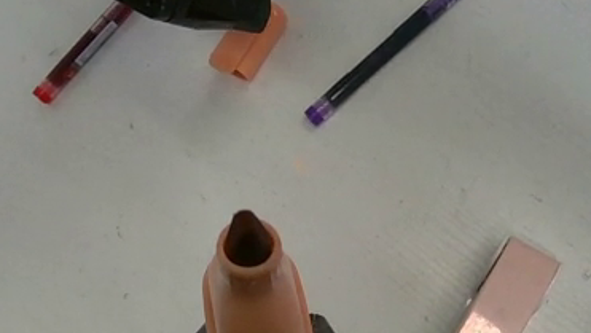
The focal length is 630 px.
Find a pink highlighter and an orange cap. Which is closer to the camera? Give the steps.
Pink highlighter: at (507, 301), depth ≈ 24.6 cm
Orange cap: at (241, 51), depth ≈ 30.5 cm
Comparison: 24.6 < 30.5
Closer: pink highlighter
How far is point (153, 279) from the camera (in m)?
0.314
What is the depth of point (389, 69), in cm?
30.7
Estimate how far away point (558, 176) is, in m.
0.284
